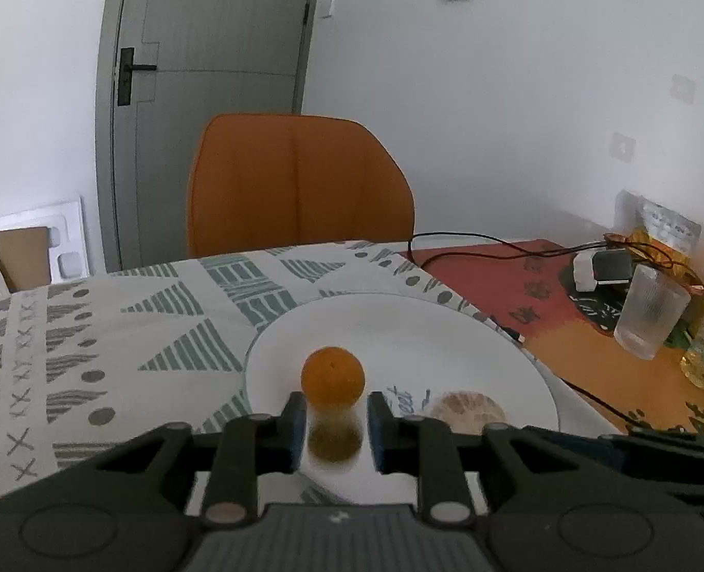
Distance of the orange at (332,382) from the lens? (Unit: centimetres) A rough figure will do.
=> roughly 23 centimetres
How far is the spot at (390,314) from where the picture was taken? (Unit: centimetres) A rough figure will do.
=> roughly 31 centimetres
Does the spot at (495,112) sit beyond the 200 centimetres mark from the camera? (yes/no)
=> no
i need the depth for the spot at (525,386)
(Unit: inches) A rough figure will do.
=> roughly 10 inches
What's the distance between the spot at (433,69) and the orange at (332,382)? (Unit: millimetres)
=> roughly 1047 millimetres
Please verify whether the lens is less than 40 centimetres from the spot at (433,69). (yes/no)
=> no
